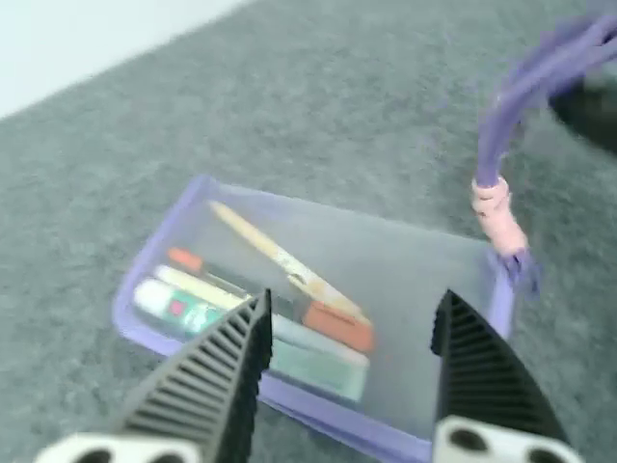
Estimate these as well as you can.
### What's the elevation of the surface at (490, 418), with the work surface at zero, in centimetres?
15.8 cm

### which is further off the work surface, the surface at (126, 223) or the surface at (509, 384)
the surface at (509, 384)

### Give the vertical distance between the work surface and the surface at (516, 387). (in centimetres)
15.3 cm

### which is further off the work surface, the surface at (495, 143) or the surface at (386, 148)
the surface at (495, 143)

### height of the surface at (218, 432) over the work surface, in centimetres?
16.3 cm

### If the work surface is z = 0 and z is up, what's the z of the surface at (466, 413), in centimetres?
15.6 cm

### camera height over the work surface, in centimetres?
24.5 cm

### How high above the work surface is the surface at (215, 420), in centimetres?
15.9 cm

